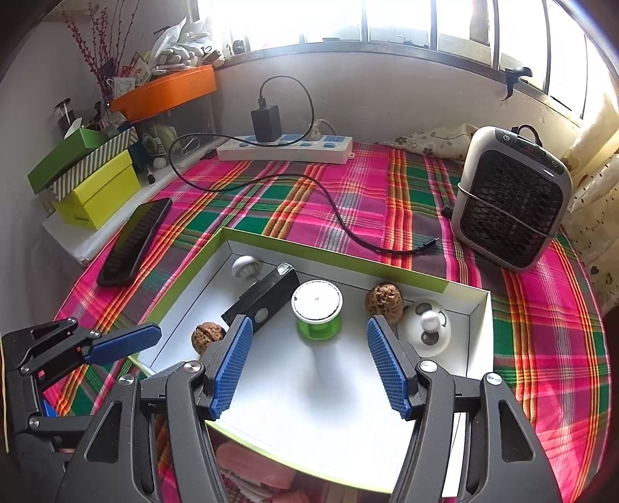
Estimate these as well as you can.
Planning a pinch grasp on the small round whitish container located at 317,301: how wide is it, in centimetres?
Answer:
3.1 cm
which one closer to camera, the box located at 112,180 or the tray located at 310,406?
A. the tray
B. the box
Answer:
A.
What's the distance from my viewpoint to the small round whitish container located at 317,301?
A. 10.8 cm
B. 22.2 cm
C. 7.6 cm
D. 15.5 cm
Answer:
D.
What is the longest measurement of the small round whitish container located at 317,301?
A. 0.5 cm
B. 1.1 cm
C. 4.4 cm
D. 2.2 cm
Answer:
C.
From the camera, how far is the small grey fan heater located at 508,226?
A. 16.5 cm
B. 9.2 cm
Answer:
A.
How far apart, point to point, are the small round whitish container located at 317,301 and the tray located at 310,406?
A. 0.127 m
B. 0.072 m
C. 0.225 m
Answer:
B.
